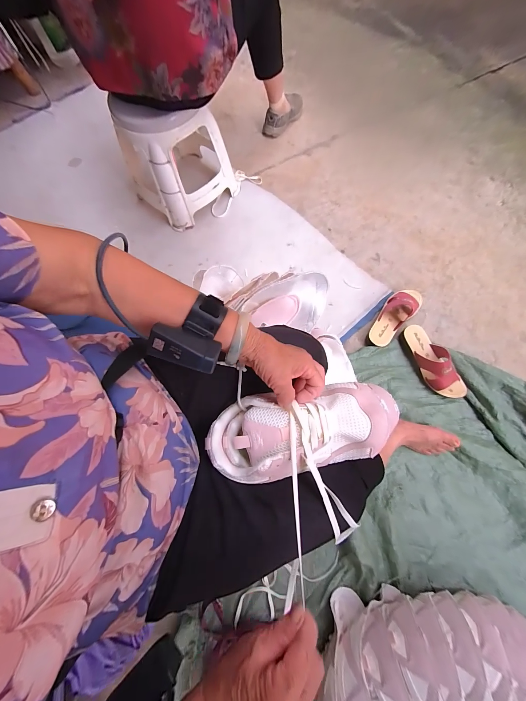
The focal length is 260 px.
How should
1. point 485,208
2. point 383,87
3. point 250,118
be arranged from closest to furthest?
point 485,208, point 250,118, point 383,87

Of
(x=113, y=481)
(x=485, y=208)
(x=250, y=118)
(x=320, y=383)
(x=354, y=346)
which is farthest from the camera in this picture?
(x=250, y=118)

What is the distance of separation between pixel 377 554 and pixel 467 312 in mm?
725

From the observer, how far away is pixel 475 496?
2.125ft

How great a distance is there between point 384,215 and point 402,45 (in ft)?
3.233

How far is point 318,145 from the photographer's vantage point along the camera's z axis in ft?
3.362

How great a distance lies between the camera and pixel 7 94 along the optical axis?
1.074 m

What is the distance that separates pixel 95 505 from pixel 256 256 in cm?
82.2

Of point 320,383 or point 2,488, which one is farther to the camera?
point 320,383

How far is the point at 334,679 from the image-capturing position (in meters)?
0.492

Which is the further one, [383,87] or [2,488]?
[383,87]

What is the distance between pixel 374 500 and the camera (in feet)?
2.124

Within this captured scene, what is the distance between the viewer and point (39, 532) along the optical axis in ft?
0.536

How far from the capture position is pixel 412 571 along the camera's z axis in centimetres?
60.5

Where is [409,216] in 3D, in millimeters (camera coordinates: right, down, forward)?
(505, -461, 911)

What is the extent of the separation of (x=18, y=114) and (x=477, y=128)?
1851mm

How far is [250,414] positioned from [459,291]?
2.773 feet

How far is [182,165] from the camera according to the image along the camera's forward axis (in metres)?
1.042

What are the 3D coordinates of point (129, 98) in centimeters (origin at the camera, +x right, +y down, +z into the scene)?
(-34.0, -64.2, 67.3)

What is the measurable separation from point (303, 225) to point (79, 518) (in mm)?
951

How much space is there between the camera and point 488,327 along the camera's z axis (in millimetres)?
801

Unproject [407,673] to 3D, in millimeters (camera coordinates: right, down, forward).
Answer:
(252, 563, 461)

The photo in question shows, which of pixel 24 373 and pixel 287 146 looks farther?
pixel 287 146
